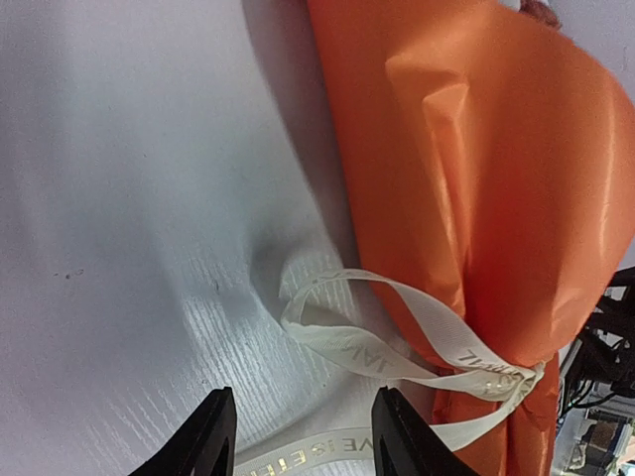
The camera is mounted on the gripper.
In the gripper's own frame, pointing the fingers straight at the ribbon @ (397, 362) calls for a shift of 4 cm right and 3 cm down.
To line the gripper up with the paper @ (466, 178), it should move 6 cm right and 6 cm up.
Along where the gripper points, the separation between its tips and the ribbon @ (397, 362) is 5 cm.
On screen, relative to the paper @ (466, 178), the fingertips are lower.
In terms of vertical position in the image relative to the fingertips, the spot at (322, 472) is further down.
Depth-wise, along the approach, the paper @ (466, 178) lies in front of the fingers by 5 cm.
